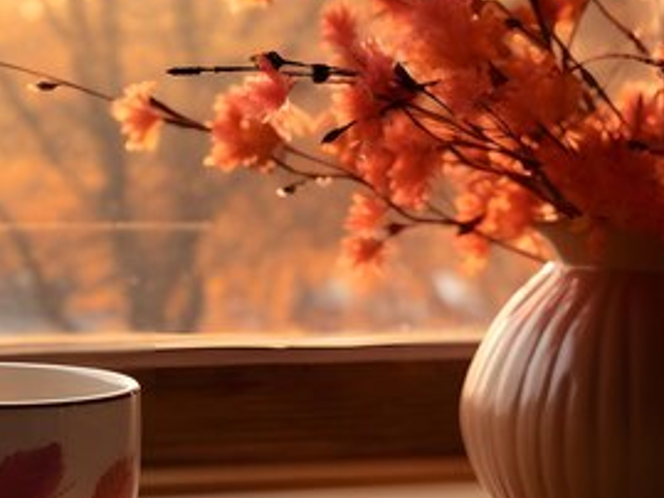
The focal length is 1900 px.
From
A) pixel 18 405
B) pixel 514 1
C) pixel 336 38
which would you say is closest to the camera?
pixel 18 405

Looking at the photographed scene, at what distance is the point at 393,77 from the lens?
0.82 m

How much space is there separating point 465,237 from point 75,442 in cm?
32

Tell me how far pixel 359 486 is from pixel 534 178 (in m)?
0.29

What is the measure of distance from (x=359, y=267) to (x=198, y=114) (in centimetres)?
31

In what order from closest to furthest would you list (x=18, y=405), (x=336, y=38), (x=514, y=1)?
(x=18, y=405) → (x=336, y=38) → (x=514, y=1)

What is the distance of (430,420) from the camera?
1182mm

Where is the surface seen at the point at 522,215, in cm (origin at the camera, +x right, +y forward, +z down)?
(9, 91, -2)

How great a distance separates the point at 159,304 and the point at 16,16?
20cm

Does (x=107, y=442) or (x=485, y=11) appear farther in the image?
(x=485, y=11)

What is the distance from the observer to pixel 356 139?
0.84 m

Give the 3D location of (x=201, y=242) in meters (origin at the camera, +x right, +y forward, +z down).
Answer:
(-0.08, 1.20, 0.00)

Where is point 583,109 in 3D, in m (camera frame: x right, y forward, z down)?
(0.12, 0.88, -0.06)

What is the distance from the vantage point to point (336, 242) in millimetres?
1235

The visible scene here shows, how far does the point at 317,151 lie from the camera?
118 centimetres

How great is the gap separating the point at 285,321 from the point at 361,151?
36 centimetres

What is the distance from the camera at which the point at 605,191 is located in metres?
0.83

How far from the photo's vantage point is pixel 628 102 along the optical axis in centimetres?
88

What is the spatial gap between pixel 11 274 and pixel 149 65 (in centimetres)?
16

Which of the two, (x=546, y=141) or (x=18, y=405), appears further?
(x=546, y=141)

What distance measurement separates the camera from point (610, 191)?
0.83 metres

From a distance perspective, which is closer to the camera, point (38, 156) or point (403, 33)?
point (403, 33)

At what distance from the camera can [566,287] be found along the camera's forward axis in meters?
0.91
